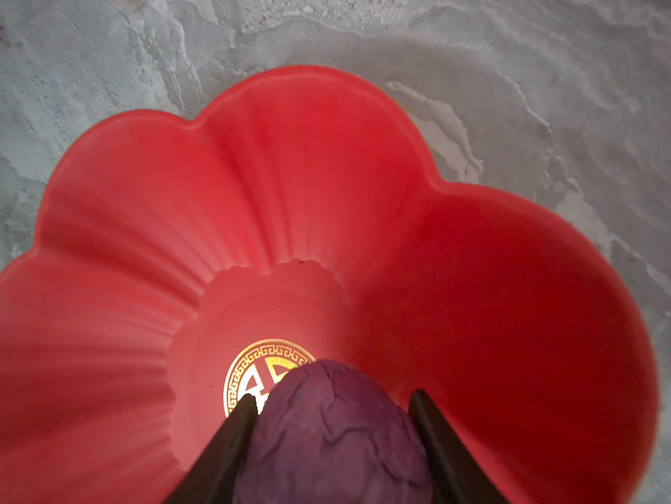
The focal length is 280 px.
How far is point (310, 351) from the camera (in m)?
0.14
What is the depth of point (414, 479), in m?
0.07
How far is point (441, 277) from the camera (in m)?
0.10
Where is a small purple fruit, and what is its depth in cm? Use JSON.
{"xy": [335, 443], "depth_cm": 6.8}
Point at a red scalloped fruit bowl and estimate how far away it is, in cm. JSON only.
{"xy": [274, 219], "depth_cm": 13.1}
